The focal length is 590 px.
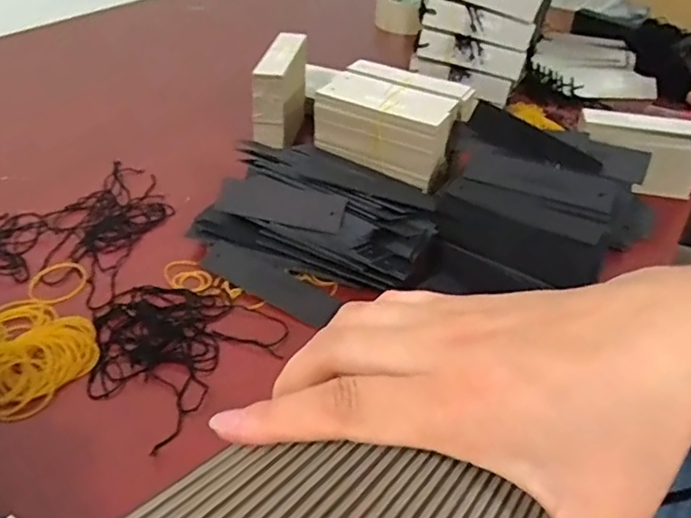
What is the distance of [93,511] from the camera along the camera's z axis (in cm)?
33.9

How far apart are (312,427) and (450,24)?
0.639 metres

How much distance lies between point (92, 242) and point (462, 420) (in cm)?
45.4

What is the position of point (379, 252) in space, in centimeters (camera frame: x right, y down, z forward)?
(2.9, -0.6, 50.0)

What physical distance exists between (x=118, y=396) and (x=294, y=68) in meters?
0.421

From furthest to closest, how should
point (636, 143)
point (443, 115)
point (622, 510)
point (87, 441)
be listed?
point (636, 143) → point (443, 115) → point (87, 441) → point (622, 510)

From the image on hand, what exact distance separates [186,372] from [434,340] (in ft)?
0.918

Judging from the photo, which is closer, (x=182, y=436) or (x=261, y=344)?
(x=182, y=436)

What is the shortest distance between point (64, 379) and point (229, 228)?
18.2cm

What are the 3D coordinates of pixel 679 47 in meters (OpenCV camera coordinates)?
(0.600, -0.380, 1.058)

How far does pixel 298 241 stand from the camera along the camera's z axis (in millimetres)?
498

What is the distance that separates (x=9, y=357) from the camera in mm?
416

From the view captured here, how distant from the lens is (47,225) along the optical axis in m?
0.554

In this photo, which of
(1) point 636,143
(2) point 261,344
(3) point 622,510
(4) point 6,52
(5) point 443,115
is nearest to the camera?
(3) point 622,510

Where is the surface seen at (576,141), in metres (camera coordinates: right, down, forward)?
(0.215, -0.110, 0.549)

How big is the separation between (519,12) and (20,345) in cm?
61.0

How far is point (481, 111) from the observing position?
57.0 cm

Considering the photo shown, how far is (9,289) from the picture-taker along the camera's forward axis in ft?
1.591

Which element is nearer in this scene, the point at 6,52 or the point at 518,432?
the point at 518,432

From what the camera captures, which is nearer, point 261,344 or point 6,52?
point 261,344

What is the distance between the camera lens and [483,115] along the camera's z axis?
0.568 m

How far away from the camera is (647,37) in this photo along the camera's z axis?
3.463ft

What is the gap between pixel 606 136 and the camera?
25.20 inches
